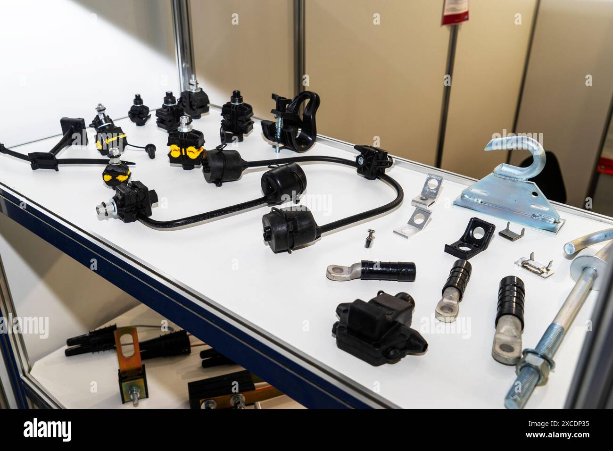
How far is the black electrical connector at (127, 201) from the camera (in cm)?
84.0
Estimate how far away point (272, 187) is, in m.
0.915
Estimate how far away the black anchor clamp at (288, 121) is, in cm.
114.2
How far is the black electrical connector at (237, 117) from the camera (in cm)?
119.7
